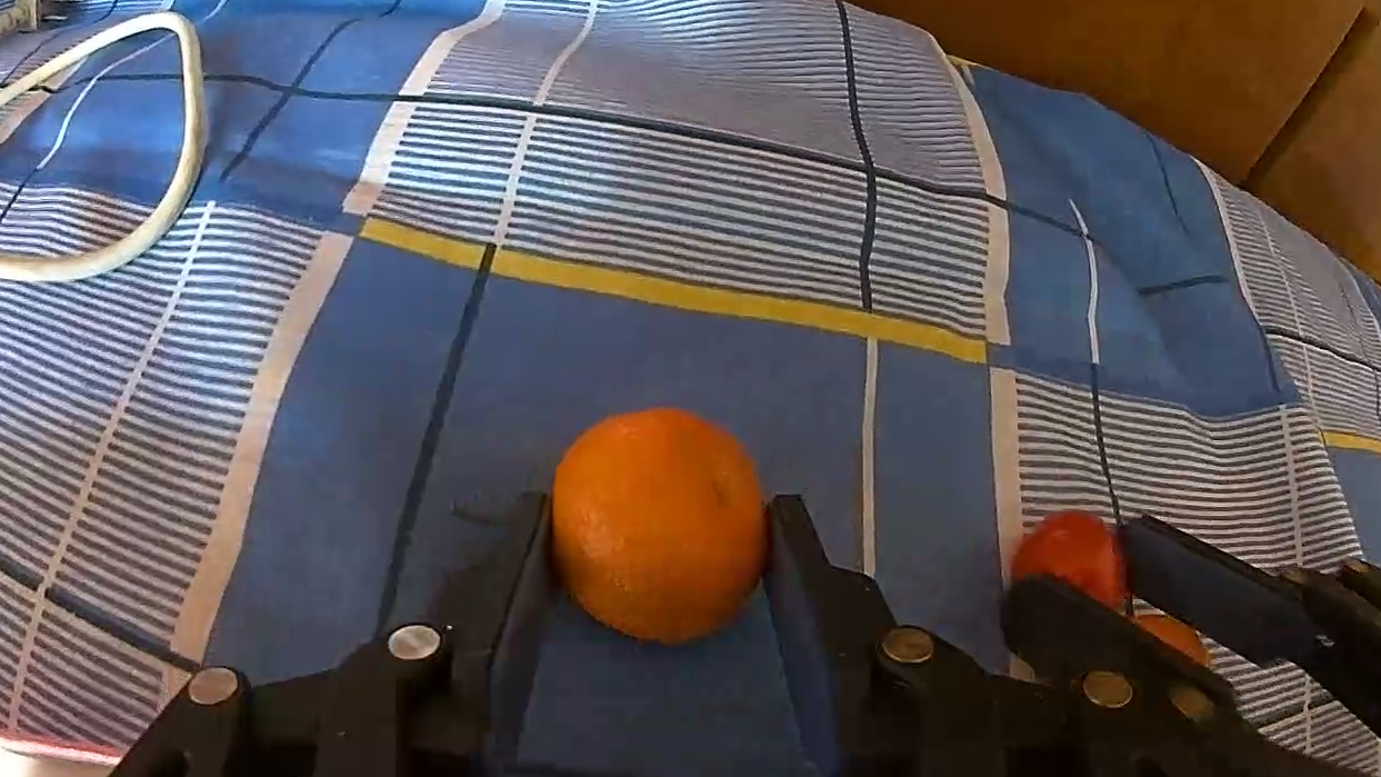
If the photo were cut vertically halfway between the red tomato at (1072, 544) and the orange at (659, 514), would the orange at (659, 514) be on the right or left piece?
left
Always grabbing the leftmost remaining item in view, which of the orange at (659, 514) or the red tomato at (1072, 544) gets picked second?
the red tomato
